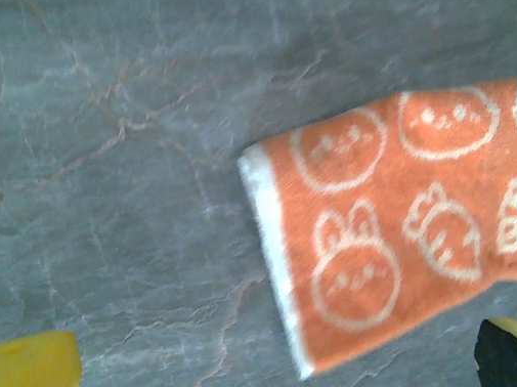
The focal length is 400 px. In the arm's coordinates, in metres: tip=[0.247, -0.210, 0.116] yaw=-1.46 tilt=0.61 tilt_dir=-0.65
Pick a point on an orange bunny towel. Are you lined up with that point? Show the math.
Orange bunny towel: at (411, 201)
Spot straight below the gripper: (181, 263)
Offset right in the image ≈ 0.117 m
Offset up in the image ≈ 0.026 m
Image right, in the arm's axes = (cos(yaw), sin(yaw)) = (cos(-1.46), sin(-1.46)) = (0.111, -0.994)
Image up, in the arm's axes = (-sin(yaw), cos(yaw)) = (0.994, 0.111)
Move = offset right × image right + offset up × image up = 0.117 × (0.111, -0.994) + 0.026 × (0.994, 0.111) = (0.039, -0.113) m
Target = tip + move = (0.247, -0.210) + (0.039, -0.113) = (0.286, -0.323) m
Length of the move = √(0.039² + (-0.113)²) = 0.120 m
Lined up (within 0.02 m)? 0.120 ≥ 0.02, so no
